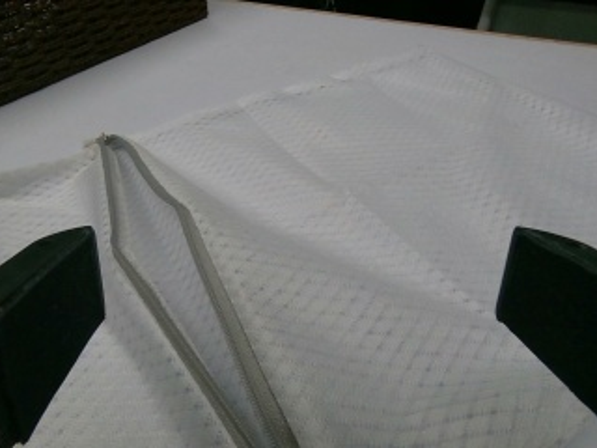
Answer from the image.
How far does the camera sit from the point at (x=573, y=215)?
A) 95 centimeters B) 59 centimeters C) 23 centimeters D) 37 centimeters
=> C
How far does the camera sit from the point at (x=583, y=38)?
A) 67 centimeters B) 278 centimeters C) 136 centimeters
=> C
How far does the camera sit from the point at (x=135, y=66)?
A) 57 centimeters B) 39 centimeters C) 27 centimeters D) 18 centimeters
=> B
How far does the camera sit from the point at (x=502, y=252)?
A) 46 centimeters B) 99 centimeters C) 21 centimeters
=> C
